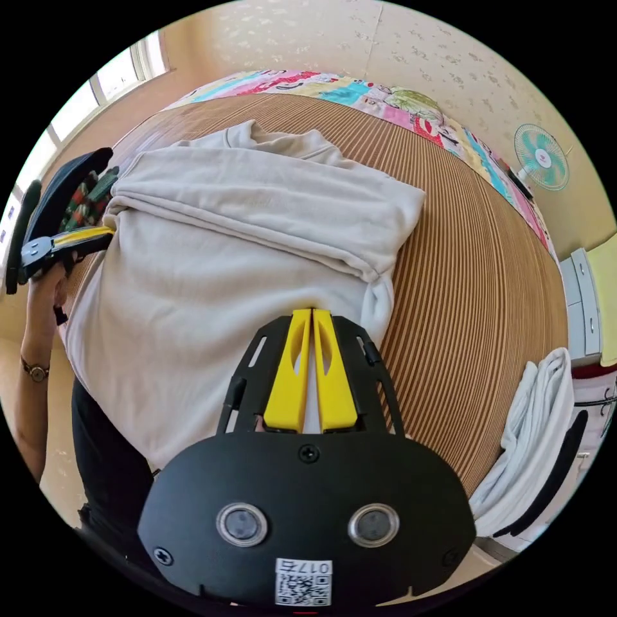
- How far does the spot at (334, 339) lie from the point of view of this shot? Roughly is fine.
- It's about 9 cm away.
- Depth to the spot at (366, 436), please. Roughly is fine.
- Close to 5 cm.
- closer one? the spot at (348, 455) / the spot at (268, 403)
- The spot at (348, 455) is the nearer one.
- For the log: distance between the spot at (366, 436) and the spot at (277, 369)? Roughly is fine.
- Looks like 5 cm.
